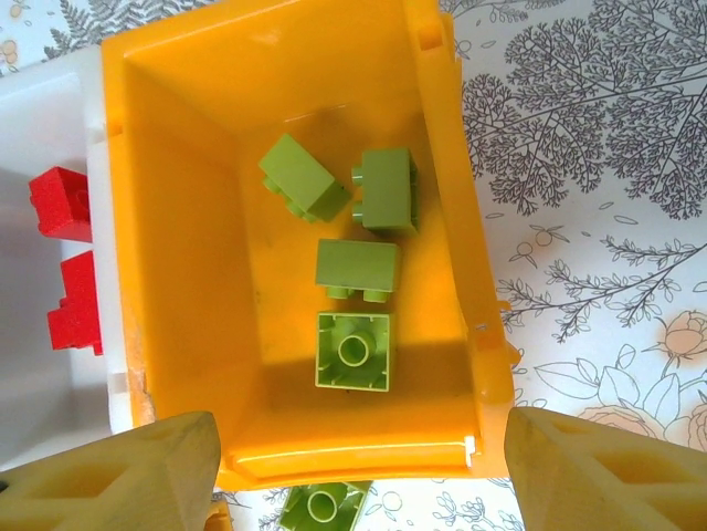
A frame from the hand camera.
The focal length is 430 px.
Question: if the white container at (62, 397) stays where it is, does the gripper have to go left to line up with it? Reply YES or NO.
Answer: YES

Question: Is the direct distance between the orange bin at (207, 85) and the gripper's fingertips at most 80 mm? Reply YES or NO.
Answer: NO

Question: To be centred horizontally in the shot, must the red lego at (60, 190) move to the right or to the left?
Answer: right

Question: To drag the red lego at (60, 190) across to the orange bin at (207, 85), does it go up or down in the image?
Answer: up

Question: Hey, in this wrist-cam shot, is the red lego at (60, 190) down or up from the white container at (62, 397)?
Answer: up

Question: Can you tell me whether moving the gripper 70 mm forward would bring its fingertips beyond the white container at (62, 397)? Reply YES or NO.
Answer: NO

